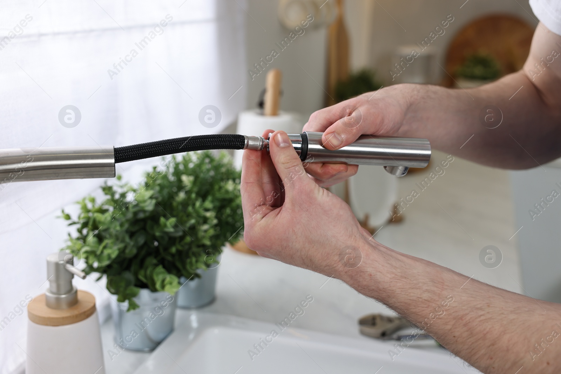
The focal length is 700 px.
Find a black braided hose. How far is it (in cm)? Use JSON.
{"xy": [179, 146], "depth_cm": 68.5}
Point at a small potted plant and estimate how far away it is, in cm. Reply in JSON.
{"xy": [160, 240], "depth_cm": 90.6}
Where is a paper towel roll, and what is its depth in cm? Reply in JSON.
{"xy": [264, 123], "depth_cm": 122.6}
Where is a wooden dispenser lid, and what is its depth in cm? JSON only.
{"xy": [61, 314], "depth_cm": 78.8}
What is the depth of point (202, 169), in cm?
106.3
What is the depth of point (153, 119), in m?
1.115
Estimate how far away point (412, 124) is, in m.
0.939
